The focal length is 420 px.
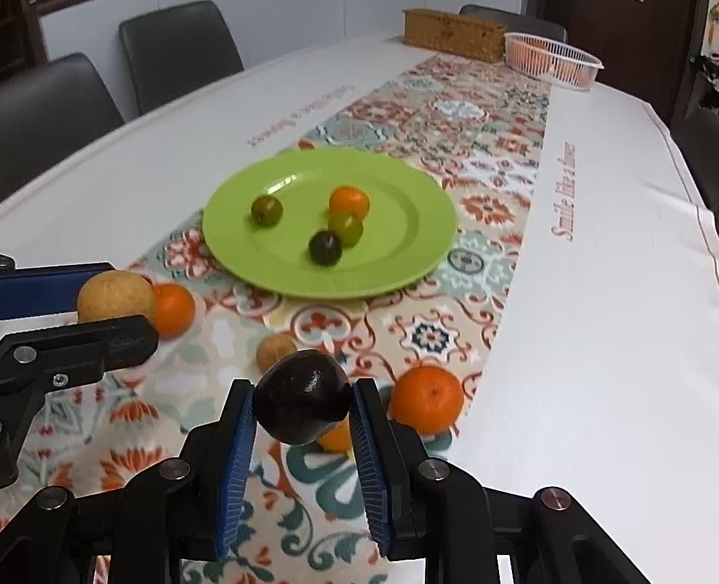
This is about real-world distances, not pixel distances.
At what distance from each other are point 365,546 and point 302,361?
0.14 meters

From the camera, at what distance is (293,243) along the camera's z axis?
1.124ft

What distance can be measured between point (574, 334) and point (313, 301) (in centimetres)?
20.5

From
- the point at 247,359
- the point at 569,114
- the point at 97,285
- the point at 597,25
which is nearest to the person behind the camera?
the point at 97,285

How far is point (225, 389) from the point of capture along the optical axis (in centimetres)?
24.7

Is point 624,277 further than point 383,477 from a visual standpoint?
Yes

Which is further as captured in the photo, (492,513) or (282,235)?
(282,235)

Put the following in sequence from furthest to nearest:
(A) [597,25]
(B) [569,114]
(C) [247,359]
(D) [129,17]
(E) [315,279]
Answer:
(A) [597,25] > (D) [129,17] > (B) [569,114] > (E) [315,279] > (C) [247,359]

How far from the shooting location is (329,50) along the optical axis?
88.6 centimetres

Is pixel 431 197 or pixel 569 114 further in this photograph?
pixel 569 114

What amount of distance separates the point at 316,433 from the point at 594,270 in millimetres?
337

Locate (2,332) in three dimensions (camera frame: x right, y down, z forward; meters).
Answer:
(-0.300, 0.038, 0.256)

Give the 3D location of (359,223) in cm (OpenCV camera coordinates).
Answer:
(0.0, -5.5, 33.2)

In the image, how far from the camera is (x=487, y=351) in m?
0.28

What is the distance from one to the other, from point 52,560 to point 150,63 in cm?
121.4

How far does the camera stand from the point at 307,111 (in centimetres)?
57.1

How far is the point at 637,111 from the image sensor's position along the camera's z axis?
0.78 metres

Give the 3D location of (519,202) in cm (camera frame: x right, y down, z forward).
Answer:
(17.4, -9.4, 41.9)

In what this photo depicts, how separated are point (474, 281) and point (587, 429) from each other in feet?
0.48

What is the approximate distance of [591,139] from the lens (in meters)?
0.58

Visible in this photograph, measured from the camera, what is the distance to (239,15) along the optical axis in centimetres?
121.6

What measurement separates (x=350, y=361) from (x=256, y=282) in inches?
3.40

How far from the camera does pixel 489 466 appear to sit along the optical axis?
0.724ft
